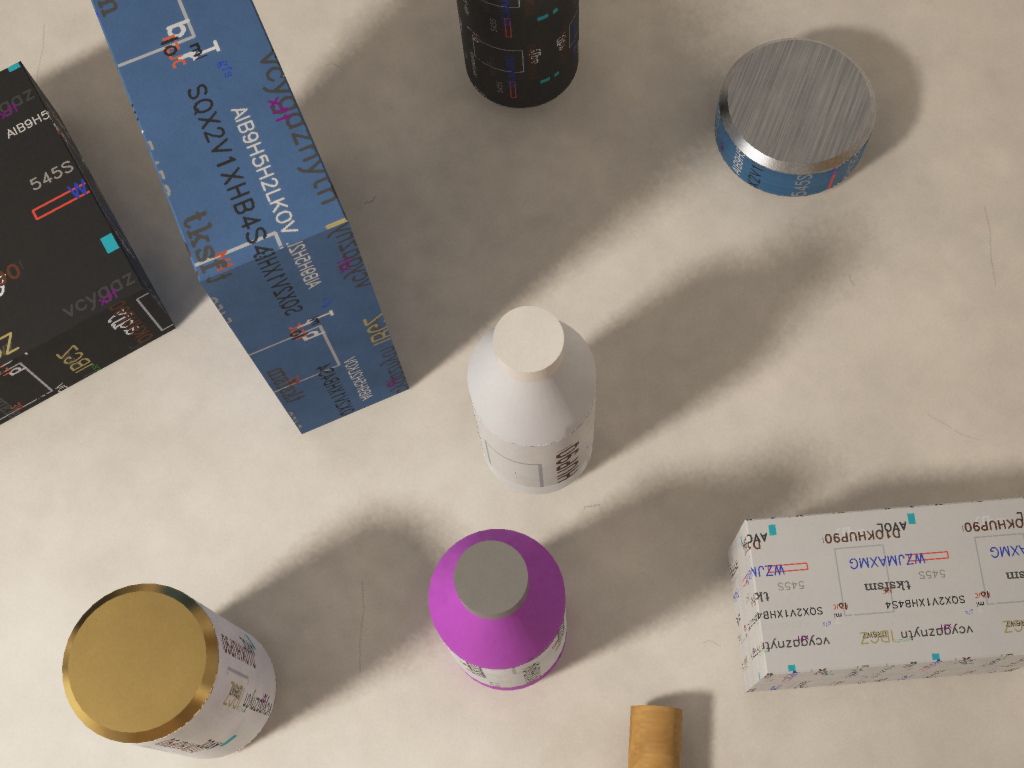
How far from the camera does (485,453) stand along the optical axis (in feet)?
2.213

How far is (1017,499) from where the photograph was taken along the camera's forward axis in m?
0.604

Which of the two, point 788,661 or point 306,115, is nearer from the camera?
point 788,661

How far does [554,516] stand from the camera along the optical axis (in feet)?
2.251

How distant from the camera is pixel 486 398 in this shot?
1.931 feet

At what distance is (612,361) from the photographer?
28.05 inches

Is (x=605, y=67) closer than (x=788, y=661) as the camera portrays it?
No

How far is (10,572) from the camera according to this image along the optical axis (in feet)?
2.261

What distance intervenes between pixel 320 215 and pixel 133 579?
26.5 centimetres

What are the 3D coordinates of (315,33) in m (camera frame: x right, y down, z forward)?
(-0.117, -0.209, 0.788)

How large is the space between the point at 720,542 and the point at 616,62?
28.9 cm

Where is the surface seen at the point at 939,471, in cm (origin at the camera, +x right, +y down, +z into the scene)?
(22.1, 4.5, 68.5)

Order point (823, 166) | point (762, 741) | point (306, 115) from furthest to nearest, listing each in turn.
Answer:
point (306, 115), point (823, 166), point (762, 741)

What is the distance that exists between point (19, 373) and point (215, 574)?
0.144 metres

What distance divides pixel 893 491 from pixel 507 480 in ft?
0.654

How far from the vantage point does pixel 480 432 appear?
641 millimetres

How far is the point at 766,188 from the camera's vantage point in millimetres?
732

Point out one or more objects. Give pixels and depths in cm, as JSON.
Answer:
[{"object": "bottle", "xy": [500, 608], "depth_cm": 52.7}]
